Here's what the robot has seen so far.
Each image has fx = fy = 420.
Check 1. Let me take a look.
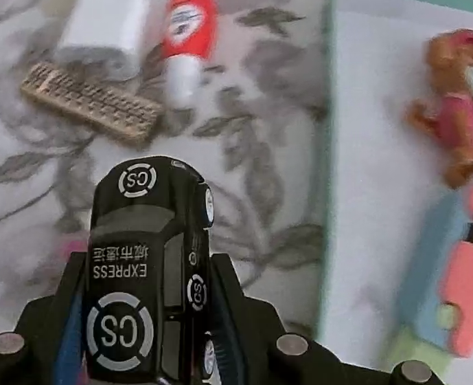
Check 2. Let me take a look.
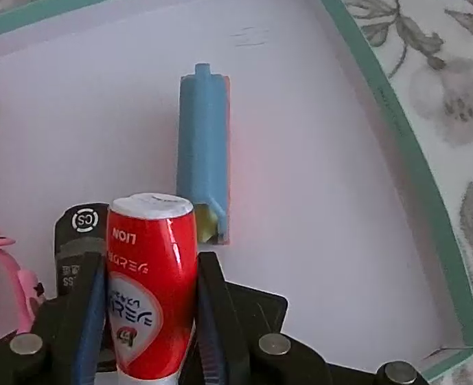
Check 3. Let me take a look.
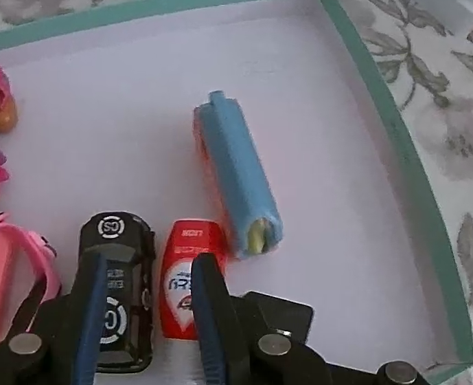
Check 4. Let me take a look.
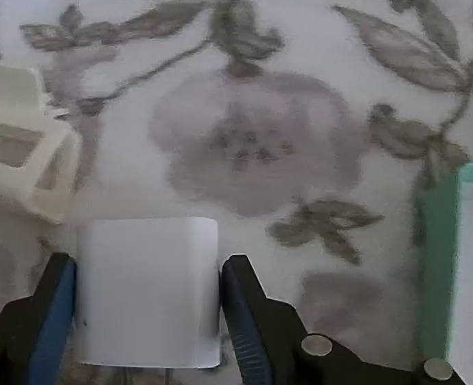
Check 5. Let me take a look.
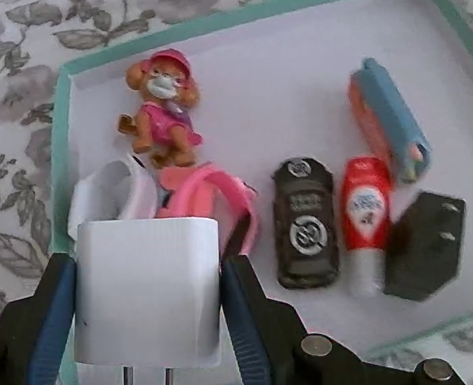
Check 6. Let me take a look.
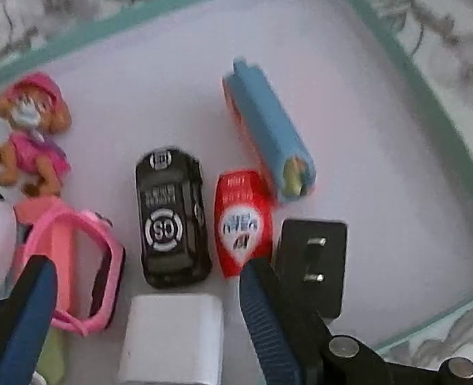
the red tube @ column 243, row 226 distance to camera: 196mm.
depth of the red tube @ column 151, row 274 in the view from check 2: 102mm.
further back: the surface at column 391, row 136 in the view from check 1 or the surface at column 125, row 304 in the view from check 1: The surface at column 391, row 136 in the view from check 1.
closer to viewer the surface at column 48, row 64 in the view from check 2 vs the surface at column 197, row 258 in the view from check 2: The surface at column 197, row 258 in the view from check 2.
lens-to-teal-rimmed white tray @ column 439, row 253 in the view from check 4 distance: 119mm.
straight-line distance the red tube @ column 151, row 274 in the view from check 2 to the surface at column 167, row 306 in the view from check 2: 10mm.
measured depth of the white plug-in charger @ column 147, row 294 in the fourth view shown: 108mm.
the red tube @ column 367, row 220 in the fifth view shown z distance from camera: 214mm.
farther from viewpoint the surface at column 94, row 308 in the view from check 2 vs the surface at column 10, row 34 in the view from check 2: The surface at column 10, row 34 in the view from check 2.
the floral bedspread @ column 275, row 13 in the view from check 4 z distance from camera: 165mm.
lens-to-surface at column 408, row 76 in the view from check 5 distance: 269mm.
